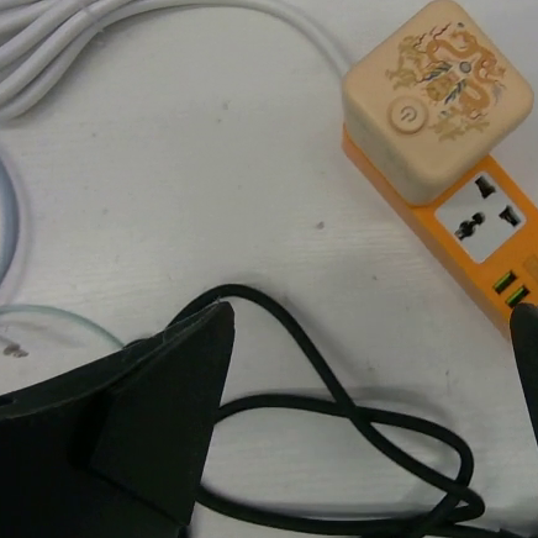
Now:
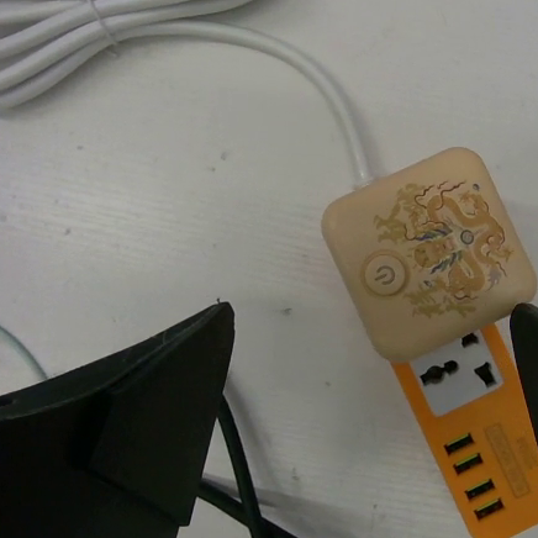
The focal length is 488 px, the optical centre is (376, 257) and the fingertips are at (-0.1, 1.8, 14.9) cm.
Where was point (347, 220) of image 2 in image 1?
[363, 81]
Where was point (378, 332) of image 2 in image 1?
[415, 165]
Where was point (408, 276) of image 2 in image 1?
[427, 111]
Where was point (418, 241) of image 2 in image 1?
[427, 81]
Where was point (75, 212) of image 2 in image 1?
[106, 193]
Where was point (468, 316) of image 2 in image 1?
[485, 131]
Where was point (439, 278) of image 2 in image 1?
[453, 106]
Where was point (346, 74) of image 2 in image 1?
[310, 5]
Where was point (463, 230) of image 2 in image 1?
[460, 62]
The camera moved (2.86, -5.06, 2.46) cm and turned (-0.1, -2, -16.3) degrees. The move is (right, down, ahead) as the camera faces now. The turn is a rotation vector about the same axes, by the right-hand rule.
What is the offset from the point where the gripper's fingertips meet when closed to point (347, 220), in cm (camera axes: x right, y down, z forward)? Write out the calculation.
In image 1: (363, 81)
Lens distortion: small
With the camera's turn undone = (363, 81) rotated by (0.1, 2, 16.3) degrees = (430, 86)
Parallax in y = 86 - 220 = -134 px
Pixels from centre = 86 - 257 = -171 px
Depth = (focal length * move down - pixels from centre * move ahead) / parallax = (488 * (-5.06) - (-171) * 2.46) / (-134) = (-2469.28 - (-420.66)) / (-134) = -2048.62 / (-134) = 15.3 cm
Right of the camera = (x - centre x) * depth / focal length = (347 - 376) * 15.3 / 488 = -0.9 cm
Down from the camera = (y - centre y) * depth / focal length = (220 - 257) * 15.3 / 488 = -1.2 cm
From the fingertips = (right, down, depth) - fingertips = (-0.9, -1.2, 15.3) - (-0.1, 1.8, 14.9) = (-0.8, -3.0, 0.4) cm
Is that point where the fingertips would close? no
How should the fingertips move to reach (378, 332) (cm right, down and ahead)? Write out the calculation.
In image 1: (415, 165)
Lens distortion: small
With the camera's turn undone = (415, 165) rotated by (0.1, 2, 16.3) degrees = (457, 181)
Parallax in y = 181 - 332 = -151 px
Pixels from centre = 181 - 257 = -76 px
Depth = (focal length * move down - pixels from centre * move ahead) / parallax = (488 * (-5.06) - (-76) * 2.46) / (-151) = (-2469.28 - (-186.96)) / (-151) = -2282.32 / (-151) = 15.1 cm
Right of the camera = (x - centre x) * depth / focal length = (378 - 376) * 15.1 / 488 = 0.1 cm
Down from the camera = (y - centre y) * depth / focal length = (332 - 257) * 15.1 / 488 = 2.3 cm
From the fingertips = (right, down, depth) - fingertips = (0.1, 2.3, 15.1) - (-0.1, 1.8, 14.9) = (0.2, 0.5, 0.2) cm
Is that point where the fingertips would close? yes
